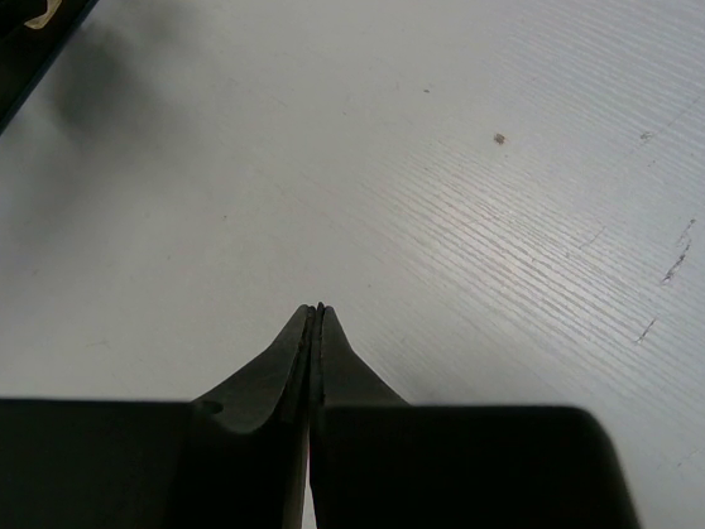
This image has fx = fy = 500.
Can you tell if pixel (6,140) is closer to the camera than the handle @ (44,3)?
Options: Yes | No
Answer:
No
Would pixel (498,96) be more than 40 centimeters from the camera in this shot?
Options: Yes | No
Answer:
No
